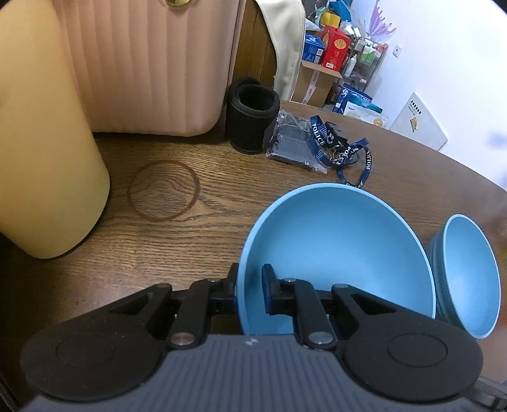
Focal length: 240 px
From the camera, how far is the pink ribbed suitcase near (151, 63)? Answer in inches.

about 6.4in

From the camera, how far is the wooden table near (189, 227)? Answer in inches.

about 8.3in

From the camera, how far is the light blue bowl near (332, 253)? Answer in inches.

about 7.2in

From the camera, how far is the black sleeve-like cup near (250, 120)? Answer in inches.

about 8.9in

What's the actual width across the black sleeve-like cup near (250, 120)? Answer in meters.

about 0.053m

